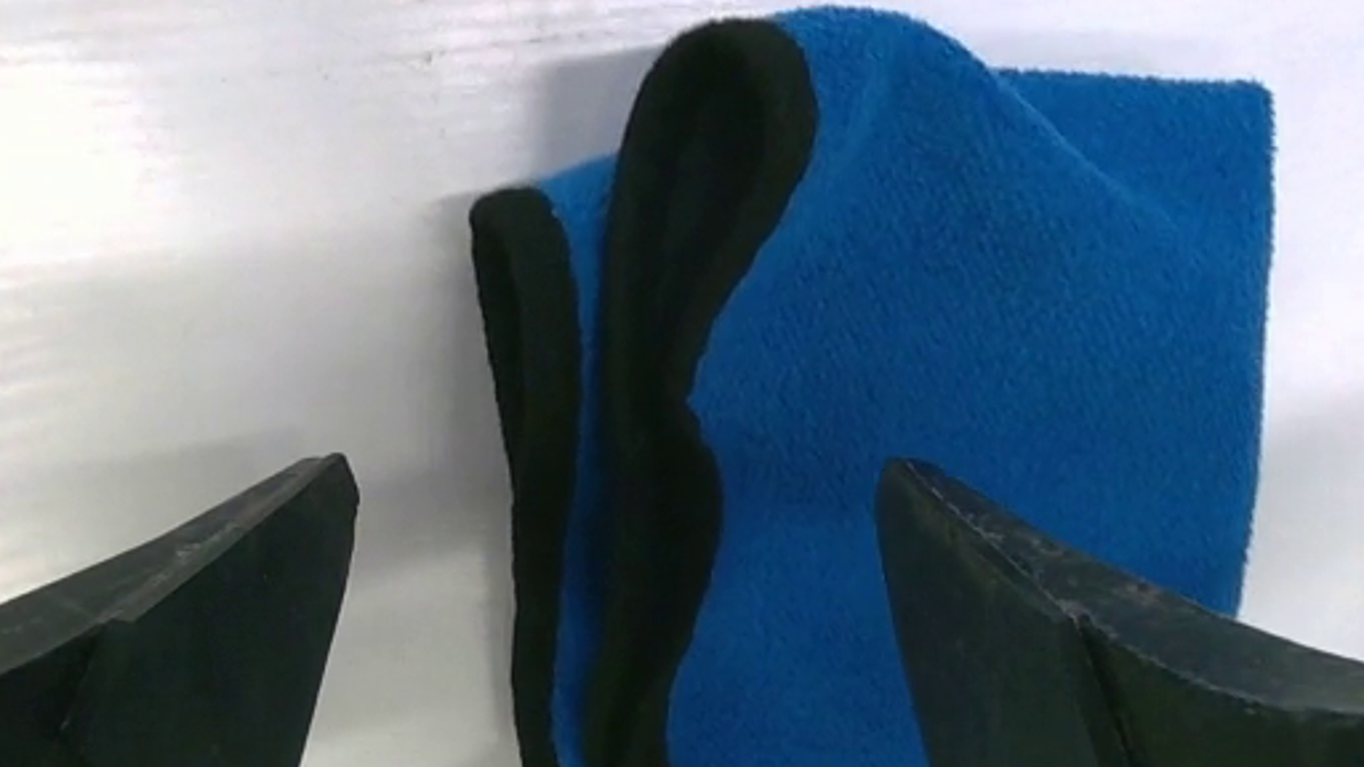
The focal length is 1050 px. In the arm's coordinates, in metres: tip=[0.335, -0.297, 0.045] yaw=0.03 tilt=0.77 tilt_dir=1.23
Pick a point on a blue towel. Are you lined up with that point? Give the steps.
Blue towel: pixel (856, 249)
Where the gripper would land if lowered straight down: (592, 457)
Error right in the image ≈ 0.041 m
Error up in the image ≈ 0.031 m
Image right, in the arm's axes = (cos(yaw), sin(yaw)) = (cos(0.03), sin(0.03)) = (1.000, 0.030)
Image up, in the arm's axes = (-sin(yaw), cos(yaw)) = (-0.030, 1.000)
Move = error right × image right + error up × image up = 0.041 × (1.000, 0.030) + 0.031 × (-0.030, 1.000) = (0.040, 0.032) m
New position = tip + move = (0.335, -0.297) + (0.040, 0.032) = (0.375, -0.265) m
Distance to move = √(0.040² + 0.032²) = 0.051 m
Lined up (within 0.02 m)? 0.051 ≥ 0.02, so no
